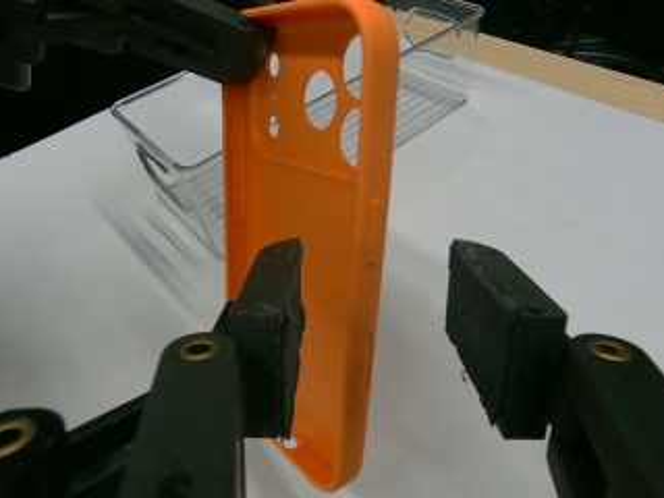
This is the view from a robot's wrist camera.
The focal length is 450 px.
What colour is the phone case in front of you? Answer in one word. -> Orange
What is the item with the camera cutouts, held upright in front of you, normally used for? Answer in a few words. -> Protecting a phone
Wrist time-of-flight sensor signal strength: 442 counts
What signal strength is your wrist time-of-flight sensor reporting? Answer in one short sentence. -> My wrist time-of-flight sensor is reporting a signal strength of 442 counts.
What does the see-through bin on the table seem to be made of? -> Clear plastic
Is it point (523, 169) or the case @ (314, 227) that's closer to the camera? -> The case @ (314, 227)
